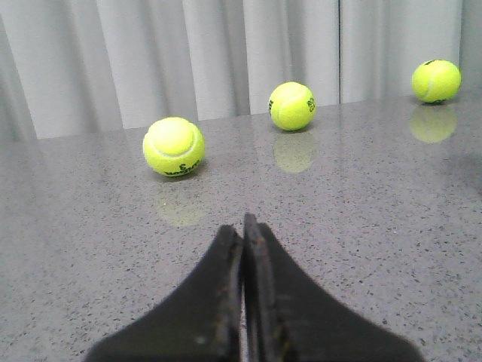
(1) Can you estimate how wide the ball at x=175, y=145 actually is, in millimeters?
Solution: 72 mm
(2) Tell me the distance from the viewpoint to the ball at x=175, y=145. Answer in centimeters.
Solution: 41.2 cm
